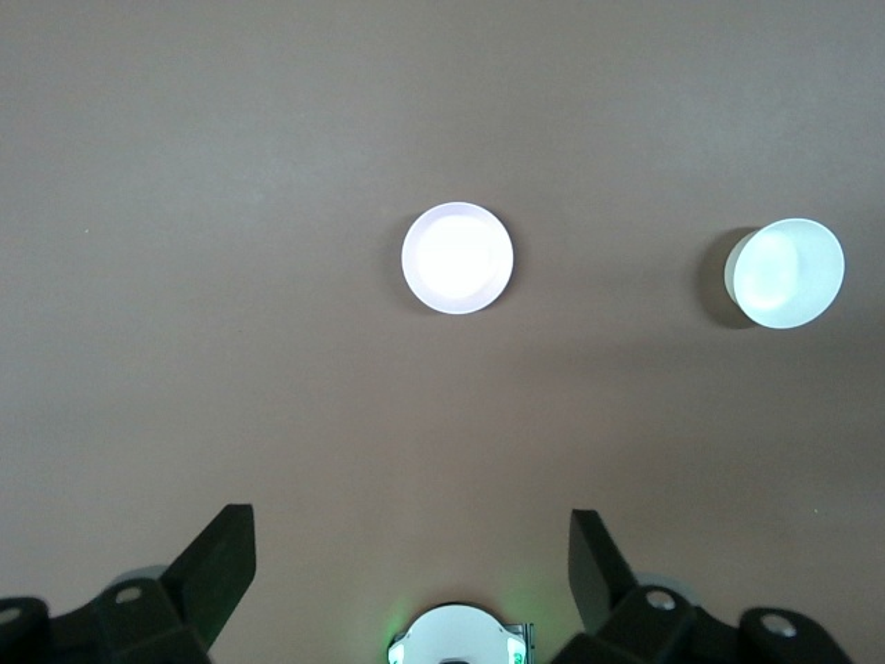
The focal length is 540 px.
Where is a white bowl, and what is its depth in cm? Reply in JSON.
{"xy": [784, 270], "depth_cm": 59.2}
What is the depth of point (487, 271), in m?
0.614
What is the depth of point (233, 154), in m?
0.593
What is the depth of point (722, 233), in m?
0.608
